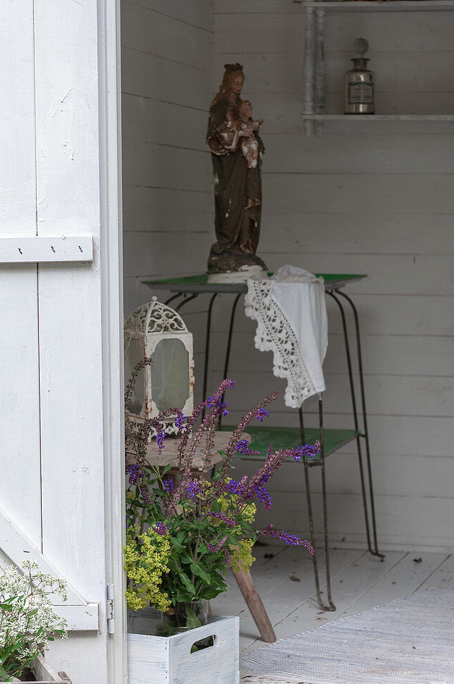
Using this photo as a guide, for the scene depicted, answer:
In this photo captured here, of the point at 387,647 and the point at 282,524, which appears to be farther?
the point at 282,524

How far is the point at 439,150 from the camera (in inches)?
311

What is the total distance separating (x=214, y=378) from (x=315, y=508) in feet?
2.20

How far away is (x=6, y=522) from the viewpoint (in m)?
4.62

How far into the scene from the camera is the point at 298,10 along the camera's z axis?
807 cm

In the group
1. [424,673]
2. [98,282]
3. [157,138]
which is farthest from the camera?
[157,138]

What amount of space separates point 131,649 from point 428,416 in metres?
3.42

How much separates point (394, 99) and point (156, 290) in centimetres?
138

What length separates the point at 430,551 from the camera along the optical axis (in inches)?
318

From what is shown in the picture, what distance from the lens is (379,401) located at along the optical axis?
26.5 feet

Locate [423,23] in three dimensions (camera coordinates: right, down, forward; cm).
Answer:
(75, -123, 785)

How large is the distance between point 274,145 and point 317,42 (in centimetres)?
51

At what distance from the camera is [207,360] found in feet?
26.7

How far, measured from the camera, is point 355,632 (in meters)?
6.17

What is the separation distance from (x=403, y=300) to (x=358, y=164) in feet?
1.86

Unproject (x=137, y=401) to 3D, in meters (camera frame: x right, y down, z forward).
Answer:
(-0.25, 0.17, 5.67)

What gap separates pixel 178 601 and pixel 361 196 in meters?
3.43

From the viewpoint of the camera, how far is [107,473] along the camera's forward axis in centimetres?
463

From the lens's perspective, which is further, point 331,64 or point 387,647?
point 331,64

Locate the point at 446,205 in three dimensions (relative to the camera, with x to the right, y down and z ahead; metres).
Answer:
(0.85, -0.53, 7.91)

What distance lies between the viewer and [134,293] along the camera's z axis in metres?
6.90

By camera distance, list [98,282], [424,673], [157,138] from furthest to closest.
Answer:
[157,138], [424,673], [98,282]

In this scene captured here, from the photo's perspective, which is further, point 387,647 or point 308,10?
point 308,10
